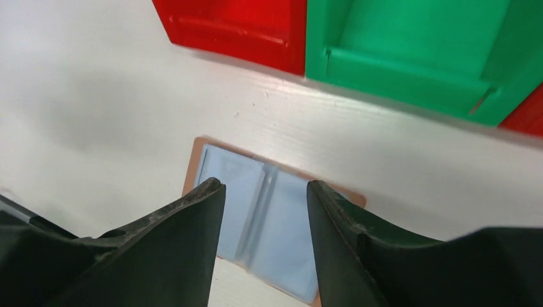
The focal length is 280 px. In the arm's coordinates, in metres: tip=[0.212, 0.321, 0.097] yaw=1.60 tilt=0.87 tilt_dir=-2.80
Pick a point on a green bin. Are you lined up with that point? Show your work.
Green bin: pixel (440, 54)
Where the gripper would land if it went straight down: (302, 168)
Offset right in the picture ≈ 0.097 m
Offset up in the picture ≈ 0.084 m
Picture right, in the arm's axes = (cos(yaw), sin(yaw)) = (cos(1.60), sin(1.60)) = (-0.029, 1.000)
Picture up, in the arm's axes = (-sin(yaw), cos(yaw)) = (-1.000, -0.029)
Move = offset right × picture right + offset up × picture up = 0.097 × (-0.029, 1.000) + 0.084 × (-1.000, -0.029) = (-0.087, 0.095) m
Target = tip + move = (0.212, 0.321) + (-0.087, 0.095) = (0.125, 0.416) m
Length of the move = √((-0.087)² + 0.095²) = 0.129 m
Lined up (within 0.02 m)? 0.129 ≥ 0.02, so no
